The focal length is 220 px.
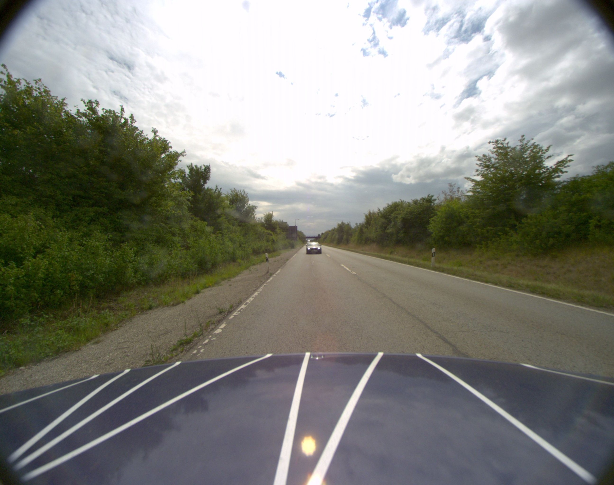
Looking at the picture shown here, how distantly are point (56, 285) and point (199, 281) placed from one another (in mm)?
5152

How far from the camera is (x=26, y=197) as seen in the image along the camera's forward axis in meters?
6.44

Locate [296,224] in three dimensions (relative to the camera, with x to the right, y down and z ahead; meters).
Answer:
(-3.13, -5.52, 57.95)

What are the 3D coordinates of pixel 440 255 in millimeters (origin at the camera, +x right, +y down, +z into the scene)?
(9676, 802, 15802)

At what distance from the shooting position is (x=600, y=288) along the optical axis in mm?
6600

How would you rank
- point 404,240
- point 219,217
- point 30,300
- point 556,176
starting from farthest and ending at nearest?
point 404,240 → point 219,217 → point 556,176 → point 30,300

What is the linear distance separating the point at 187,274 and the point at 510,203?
17268mm

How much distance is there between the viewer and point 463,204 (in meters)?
15.7

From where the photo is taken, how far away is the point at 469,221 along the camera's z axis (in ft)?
48.4

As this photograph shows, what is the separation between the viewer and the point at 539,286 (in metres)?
7.61

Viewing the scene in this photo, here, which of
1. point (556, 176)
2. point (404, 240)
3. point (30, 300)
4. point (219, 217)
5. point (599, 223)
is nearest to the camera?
point (30, 300)

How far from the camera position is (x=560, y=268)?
8.48m

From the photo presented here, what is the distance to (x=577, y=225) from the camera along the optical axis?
30.5 feet

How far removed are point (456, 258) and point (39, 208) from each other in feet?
64.2

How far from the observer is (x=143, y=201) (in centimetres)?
966

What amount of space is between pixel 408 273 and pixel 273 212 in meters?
45.9

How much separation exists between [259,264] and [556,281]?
662 inches

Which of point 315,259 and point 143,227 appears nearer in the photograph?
point 143,227

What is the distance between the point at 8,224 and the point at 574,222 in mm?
19257

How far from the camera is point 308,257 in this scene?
2243 centimetres

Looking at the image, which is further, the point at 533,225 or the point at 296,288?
the point at 533,225

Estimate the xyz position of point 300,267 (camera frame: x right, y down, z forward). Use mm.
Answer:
(-498, 1435, 13698)

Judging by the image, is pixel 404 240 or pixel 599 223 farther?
pixel 404 240
